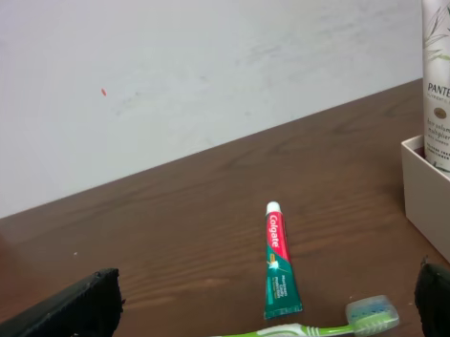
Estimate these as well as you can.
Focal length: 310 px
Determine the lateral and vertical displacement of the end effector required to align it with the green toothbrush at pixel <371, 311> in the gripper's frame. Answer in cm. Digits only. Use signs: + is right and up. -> (9, -13)
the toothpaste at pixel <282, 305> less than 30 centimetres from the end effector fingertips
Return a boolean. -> True
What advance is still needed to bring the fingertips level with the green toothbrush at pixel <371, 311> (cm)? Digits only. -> 10
